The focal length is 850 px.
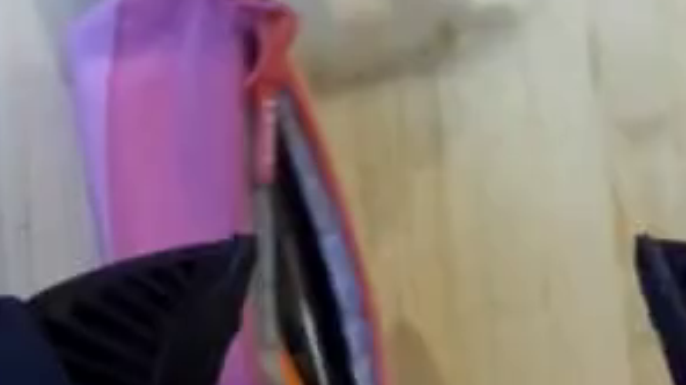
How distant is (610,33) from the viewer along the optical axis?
0.439m

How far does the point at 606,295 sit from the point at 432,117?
0.129m

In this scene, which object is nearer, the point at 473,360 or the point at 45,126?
the point at 45,126

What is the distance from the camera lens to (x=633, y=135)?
43.7cm

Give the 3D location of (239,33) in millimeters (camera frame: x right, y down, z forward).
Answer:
(-33, -52, 283)

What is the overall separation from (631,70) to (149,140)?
26.1 cm

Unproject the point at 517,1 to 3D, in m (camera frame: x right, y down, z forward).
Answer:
(0.089, -0.098, 0.424)

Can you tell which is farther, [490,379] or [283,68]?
[490,379]

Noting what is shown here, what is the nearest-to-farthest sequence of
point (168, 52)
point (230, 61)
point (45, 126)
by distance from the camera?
point (230, 61) → point (168, 52) → point (45, 126)

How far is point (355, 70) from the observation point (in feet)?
1.296

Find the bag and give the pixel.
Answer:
[161,124]

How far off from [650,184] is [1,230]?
0.310 metres

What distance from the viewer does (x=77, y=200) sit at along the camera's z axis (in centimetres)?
35.6

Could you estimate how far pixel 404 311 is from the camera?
1.285 feet

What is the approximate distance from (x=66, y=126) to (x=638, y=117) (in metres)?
0.282

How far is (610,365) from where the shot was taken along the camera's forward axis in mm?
421

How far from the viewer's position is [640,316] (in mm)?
428

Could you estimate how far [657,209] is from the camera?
43.7 centimetres
